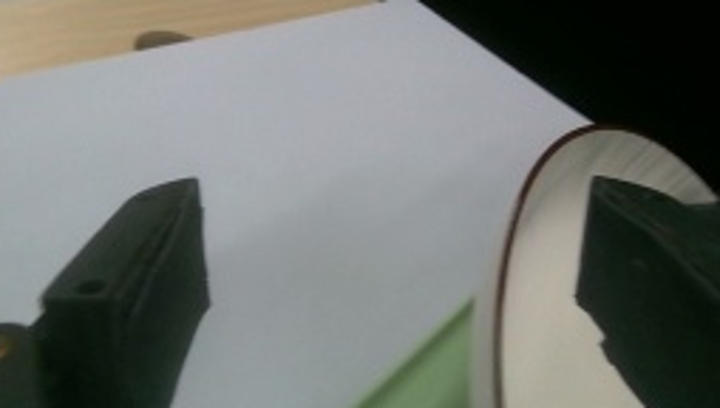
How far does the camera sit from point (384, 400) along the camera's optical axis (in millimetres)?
242

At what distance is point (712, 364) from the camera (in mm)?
69

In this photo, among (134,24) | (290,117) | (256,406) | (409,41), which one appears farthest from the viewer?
(409,41)

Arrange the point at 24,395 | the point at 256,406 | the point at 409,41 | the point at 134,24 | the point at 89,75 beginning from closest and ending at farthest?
the point at 24,395
the point at 256,406
the point at 89,75
the point at 134,24
the point at 409,41

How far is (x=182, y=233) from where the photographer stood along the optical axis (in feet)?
0.263

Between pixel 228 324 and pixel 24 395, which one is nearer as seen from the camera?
pixel 24 395

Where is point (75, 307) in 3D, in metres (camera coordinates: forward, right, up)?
(0.061, -0.029, -0.010)

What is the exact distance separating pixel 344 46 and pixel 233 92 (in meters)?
0.120

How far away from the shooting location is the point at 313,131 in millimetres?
363

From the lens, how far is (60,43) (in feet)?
1.219

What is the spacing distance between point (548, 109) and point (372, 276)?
0.887ft

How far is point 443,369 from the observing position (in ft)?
0.875

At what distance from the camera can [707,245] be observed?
77 millimetres

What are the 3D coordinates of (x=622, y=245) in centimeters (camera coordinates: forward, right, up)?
(8.6, 3.6, -0.6)

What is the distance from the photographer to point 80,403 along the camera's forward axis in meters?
0.065

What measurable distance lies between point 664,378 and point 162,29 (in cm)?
41.2

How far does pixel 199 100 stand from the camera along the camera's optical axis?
0.344 m

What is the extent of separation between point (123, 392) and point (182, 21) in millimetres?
417

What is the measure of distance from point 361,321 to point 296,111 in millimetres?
148

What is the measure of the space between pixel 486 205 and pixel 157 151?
19.2 centimetres

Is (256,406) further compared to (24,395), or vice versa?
(256,406)

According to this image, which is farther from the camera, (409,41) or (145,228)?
(409,41)

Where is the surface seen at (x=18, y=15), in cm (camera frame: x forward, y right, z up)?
(37.5, -21.7, 12.0)
